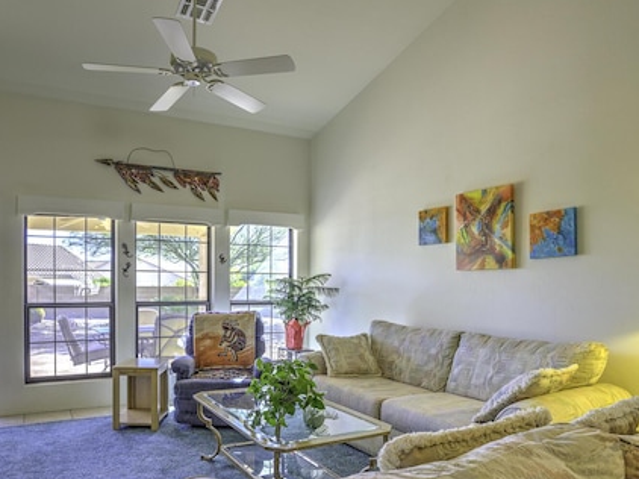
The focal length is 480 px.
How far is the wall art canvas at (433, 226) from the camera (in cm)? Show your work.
Edge pixels: (433, 207), (433, 245)
True size ≈ 32.8 cm
Apparent size = 245 - 207 = 38 px
Depth = focal length × true size / apparent size = 480 × 32.8 / 38 = 414.3 cm
